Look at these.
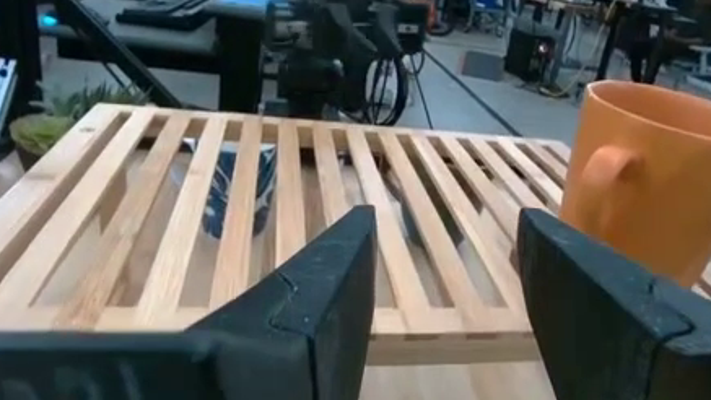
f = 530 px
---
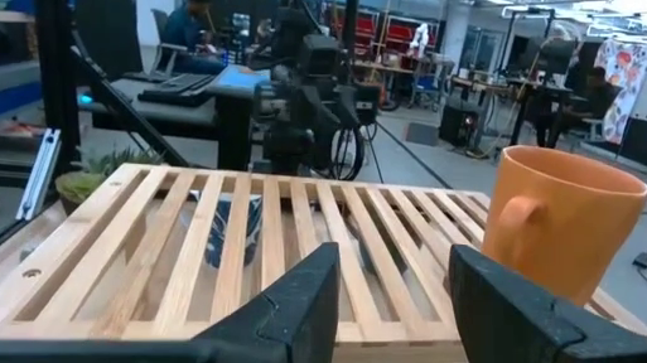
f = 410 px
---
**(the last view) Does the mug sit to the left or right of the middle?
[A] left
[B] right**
[B] right

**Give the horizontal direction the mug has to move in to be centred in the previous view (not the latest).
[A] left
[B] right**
[A] left

